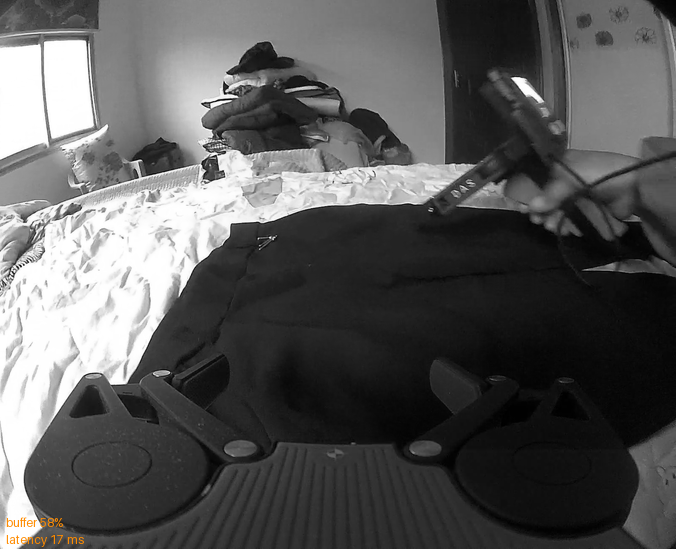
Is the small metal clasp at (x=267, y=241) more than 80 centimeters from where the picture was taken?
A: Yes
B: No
B: No
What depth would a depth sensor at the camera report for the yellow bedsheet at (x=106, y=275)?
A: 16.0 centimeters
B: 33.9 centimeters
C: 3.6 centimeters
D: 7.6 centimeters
B: 33.9 centimeters
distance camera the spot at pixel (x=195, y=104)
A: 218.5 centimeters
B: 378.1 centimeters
A: 218.5 centimeters
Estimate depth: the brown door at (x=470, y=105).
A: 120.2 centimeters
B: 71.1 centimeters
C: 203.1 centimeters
C: 203.1 centimeters
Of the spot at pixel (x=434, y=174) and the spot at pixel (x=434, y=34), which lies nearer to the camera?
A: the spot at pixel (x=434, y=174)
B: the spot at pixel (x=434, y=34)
A: the spot at pixel (x=434, y=174)
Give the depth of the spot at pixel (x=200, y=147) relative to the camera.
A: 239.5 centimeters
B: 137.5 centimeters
A: 239.5 centimeters
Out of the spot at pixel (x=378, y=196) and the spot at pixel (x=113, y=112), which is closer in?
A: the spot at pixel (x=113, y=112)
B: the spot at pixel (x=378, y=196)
B: the spot at pixel (x=378, y=196)
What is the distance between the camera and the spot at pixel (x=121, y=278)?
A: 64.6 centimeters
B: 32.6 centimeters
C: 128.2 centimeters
B: 32.6 centimeters
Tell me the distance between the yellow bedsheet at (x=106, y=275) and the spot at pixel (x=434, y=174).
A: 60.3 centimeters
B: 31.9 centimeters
A: 60.3 centimeters
